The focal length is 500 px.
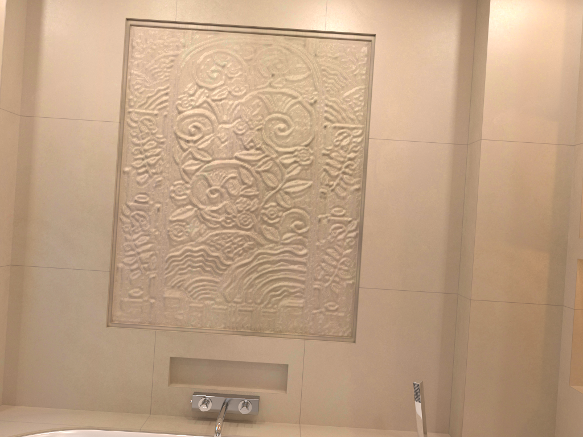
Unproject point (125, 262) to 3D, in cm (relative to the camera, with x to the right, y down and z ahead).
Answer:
(-72, 19, 218)

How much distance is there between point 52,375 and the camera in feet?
7.09

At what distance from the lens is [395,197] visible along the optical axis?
2.16 metres

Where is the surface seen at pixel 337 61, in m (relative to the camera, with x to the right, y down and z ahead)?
(0.20, -0.68, 2.18)

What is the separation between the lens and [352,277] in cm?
219

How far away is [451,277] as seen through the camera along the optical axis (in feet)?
7.08

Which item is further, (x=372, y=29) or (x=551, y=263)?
(x=372, y=29)

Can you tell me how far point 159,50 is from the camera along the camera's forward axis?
218cm

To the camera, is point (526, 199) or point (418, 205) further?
point (418, 205)

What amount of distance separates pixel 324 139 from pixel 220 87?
504mm

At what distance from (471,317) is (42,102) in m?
2.00

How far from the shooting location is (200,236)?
219cm

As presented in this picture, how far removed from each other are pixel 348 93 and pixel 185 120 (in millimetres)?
714

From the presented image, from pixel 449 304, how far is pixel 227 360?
3.22 feet

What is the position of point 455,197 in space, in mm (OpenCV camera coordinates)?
(702, -91, 2158)

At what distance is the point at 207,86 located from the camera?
218cm

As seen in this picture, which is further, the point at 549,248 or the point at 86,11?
the point at 86,11

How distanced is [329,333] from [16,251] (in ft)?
4.54

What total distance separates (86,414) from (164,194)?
3.21ft

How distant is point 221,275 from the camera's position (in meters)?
2.19

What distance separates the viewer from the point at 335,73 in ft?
7.15
